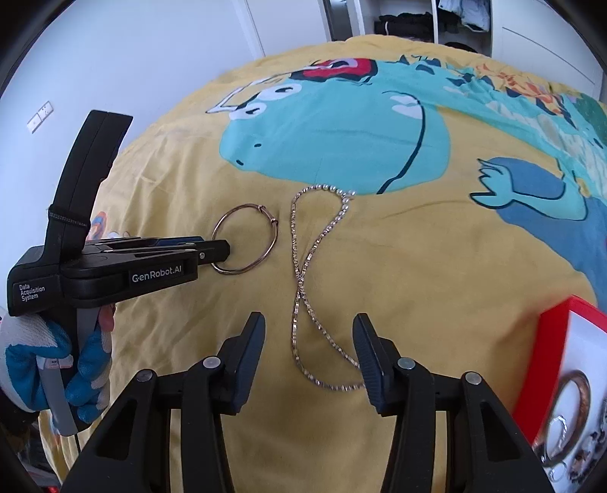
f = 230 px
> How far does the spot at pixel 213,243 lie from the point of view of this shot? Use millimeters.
176 millimeters
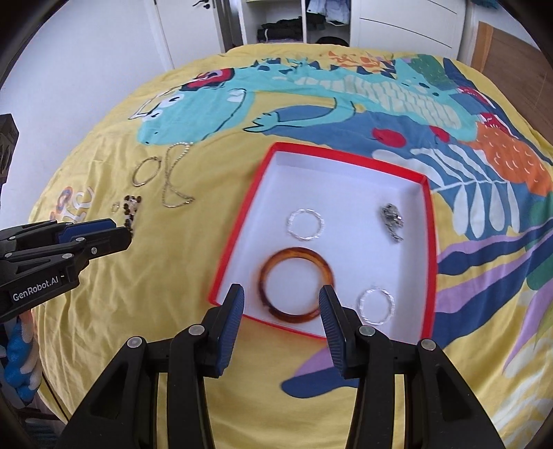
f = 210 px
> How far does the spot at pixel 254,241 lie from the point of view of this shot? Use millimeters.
236 millimeters
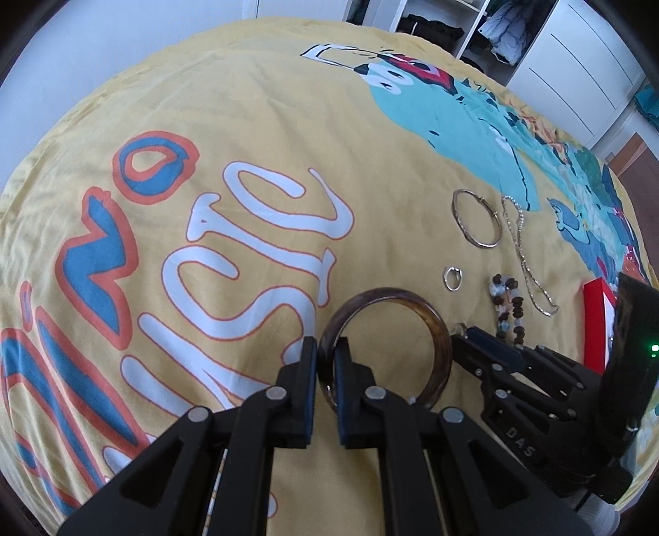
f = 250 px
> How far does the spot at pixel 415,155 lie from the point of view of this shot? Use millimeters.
240 millimeters
